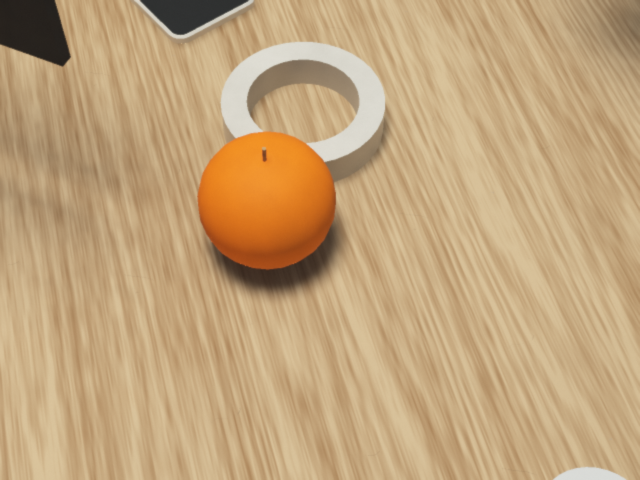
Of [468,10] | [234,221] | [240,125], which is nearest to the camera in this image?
[234,221]

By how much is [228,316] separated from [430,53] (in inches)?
10.29

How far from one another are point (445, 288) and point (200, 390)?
0.162 m

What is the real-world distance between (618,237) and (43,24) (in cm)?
37.1

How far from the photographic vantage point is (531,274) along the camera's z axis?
602mm

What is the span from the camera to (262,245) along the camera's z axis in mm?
554

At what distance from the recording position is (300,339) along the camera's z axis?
1.886ft

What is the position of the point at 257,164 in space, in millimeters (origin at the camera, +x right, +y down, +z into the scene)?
(-36, -43, 551)

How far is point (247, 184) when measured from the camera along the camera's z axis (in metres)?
0.547

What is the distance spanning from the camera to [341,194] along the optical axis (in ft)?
2.088

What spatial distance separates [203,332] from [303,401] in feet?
0.245

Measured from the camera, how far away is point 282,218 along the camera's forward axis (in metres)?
0.547

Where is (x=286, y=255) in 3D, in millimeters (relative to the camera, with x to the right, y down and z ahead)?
(-19, 9, 563)

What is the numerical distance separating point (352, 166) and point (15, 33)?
0.230 m

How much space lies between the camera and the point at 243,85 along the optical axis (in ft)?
2.159

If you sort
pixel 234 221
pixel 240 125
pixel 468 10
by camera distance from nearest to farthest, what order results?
pixel 234 221 < pixel 240 125 < pixel 468 10

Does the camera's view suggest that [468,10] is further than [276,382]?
Yes

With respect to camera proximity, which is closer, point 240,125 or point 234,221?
point 234,221

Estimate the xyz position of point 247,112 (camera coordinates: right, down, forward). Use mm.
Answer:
(-48, -85, 644)

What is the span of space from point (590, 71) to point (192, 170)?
0.973ft

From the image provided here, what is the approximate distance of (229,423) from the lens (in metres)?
0.544

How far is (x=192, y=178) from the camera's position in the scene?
0.643 meters
